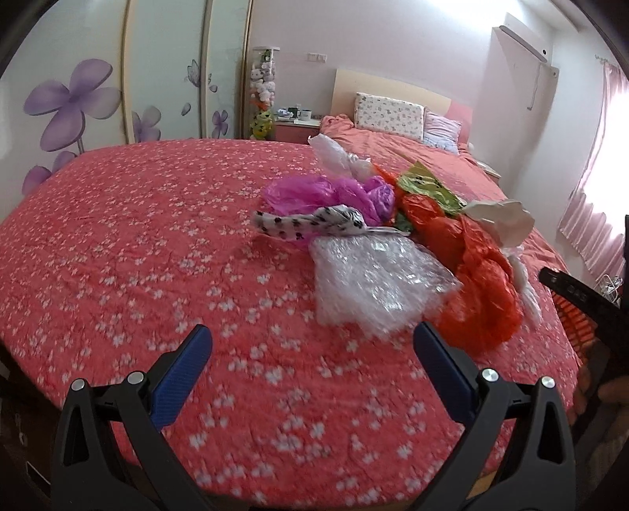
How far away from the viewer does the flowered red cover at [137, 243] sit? 0.219 meters
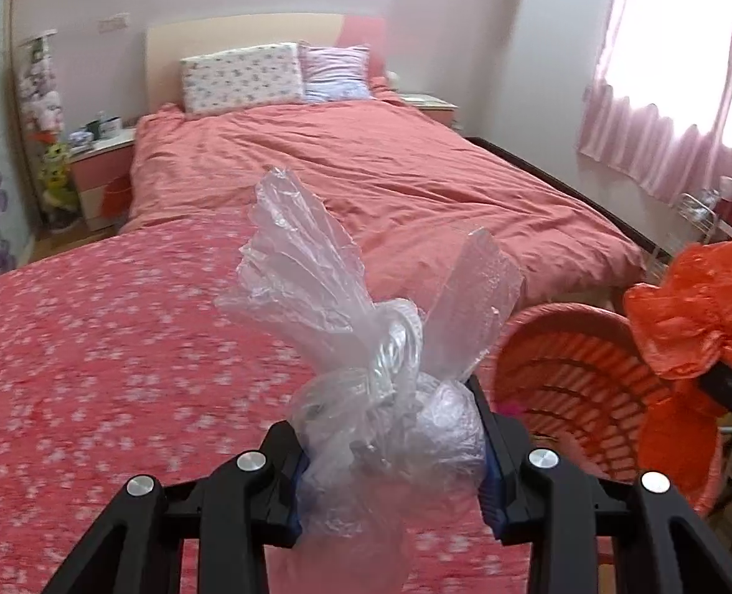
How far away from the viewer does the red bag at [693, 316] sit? 0.136 meters
